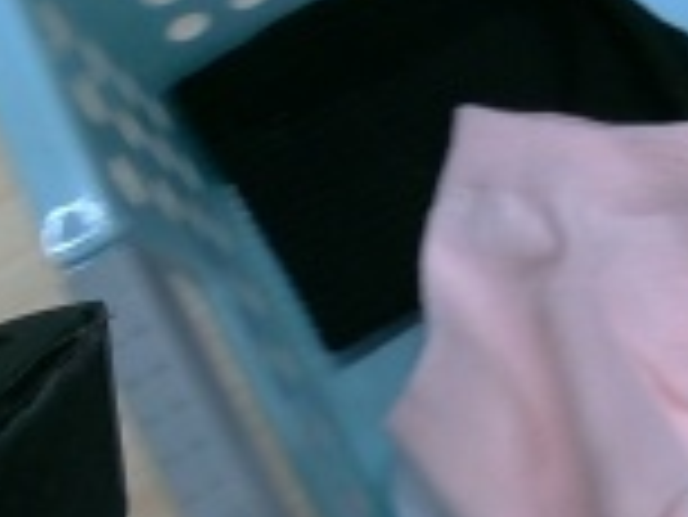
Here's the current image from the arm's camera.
- Find the blue basket and give the pixel. Format: JSON
- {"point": [209, 429]}
